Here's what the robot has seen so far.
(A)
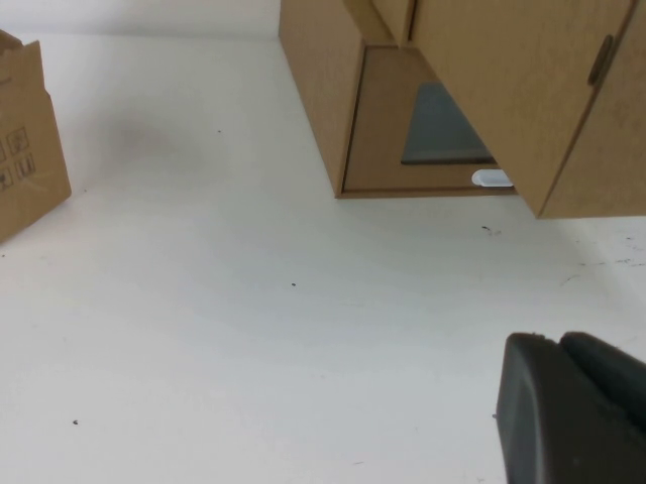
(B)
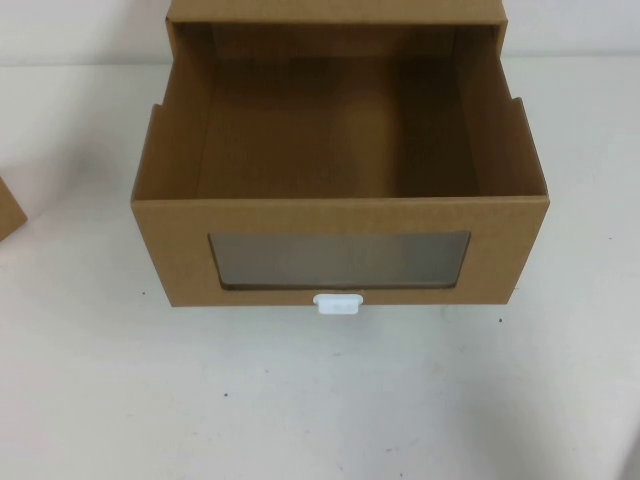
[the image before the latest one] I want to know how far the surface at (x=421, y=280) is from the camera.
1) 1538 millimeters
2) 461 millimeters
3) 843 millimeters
2)
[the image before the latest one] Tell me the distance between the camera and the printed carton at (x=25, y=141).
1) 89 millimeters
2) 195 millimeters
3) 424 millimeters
3)
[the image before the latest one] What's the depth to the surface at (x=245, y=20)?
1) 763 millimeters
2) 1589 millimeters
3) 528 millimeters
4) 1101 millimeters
1)
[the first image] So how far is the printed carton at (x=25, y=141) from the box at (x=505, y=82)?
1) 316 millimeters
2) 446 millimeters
1)
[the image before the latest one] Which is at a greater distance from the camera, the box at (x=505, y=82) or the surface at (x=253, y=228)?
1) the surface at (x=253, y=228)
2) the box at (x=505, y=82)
1)
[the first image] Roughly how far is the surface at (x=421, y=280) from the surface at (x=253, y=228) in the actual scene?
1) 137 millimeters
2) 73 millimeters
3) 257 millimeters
1)
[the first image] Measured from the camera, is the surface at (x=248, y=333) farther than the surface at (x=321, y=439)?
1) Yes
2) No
1)
